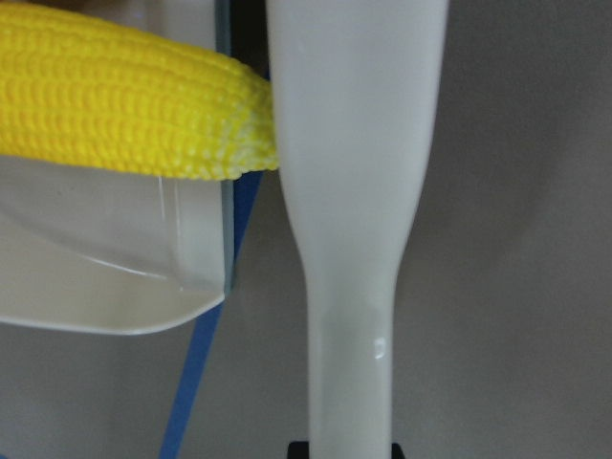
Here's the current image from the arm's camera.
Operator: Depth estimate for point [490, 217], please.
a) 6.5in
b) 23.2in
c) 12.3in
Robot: a)
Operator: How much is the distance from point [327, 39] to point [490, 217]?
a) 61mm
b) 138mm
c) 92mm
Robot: c)
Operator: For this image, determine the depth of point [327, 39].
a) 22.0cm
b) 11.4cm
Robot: b)
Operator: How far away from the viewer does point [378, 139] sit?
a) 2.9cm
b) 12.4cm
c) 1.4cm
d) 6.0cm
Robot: b)
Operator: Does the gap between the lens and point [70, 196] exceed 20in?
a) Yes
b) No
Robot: b)
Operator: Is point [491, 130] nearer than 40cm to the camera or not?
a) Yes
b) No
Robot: a)
